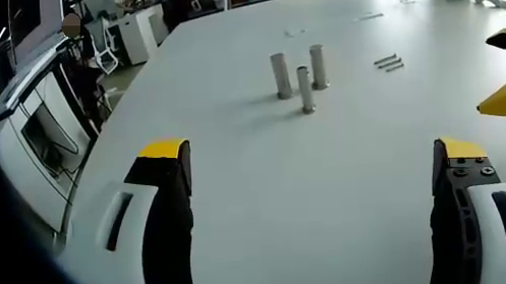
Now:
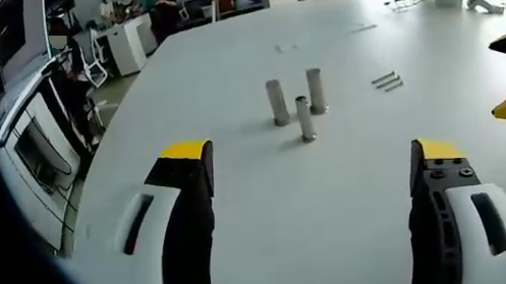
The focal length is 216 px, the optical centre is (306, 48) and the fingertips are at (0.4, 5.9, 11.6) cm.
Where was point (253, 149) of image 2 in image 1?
[255, 119]
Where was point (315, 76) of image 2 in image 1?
[317, 54]
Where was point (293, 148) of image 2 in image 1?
[294, 119]
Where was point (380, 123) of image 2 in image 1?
[379, 100]
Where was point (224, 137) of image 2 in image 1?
[227, 112]
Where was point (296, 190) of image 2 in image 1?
[293, 157]
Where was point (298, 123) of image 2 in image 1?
[300, 97]
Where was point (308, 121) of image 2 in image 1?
[309, 93]
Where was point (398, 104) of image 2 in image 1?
[399, 84]
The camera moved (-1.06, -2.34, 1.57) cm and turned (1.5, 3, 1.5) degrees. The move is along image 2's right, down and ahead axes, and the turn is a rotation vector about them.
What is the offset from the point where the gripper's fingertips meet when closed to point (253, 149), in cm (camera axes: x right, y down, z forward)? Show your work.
Match in image 1: (255, 119)
Lens distortion: too large to triangulate
Depth by eye ≈ 24.7 cm
Right of the camera ≈ -6.9 cm
Down from the camera ≈ 12.8 cm
From the fingertips = (right, down, depth) - fingertips = (-6.9, 12.8, 24.7) - (0.4, 5.9, 11.6) = (-7.3, 6.9, 13.1) cm
Would closing now pinch that exact spot? no
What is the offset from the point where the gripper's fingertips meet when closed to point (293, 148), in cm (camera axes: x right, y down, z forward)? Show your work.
Match in image 1: (294, 119)
Lens distortion: too large to triangulate
Depth by eye ≈ 24.3 cm
Right of the camera ≈ -1.6 cm
Down from the camera ≈ 12.2 cm
From the fingertips = (right, down, depth) - fingertips = (-1.6, 12.2, 24.3) - (0.4, 5.9, 11.6) = (-2.0, 6.3, 12.7) cm
Would closing now pinch that exact spot? no
